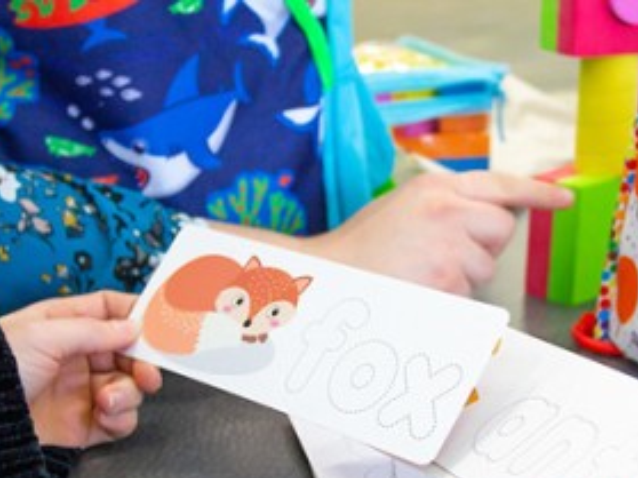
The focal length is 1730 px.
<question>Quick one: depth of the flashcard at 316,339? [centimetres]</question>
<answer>83.3</answer>
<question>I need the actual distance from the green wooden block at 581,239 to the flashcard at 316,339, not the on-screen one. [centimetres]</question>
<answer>22.1</answer>
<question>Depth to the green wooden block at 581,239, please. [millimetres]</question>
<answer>990</answer>
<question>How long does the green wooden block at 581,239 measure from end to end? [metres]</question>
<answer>0.075</answer>
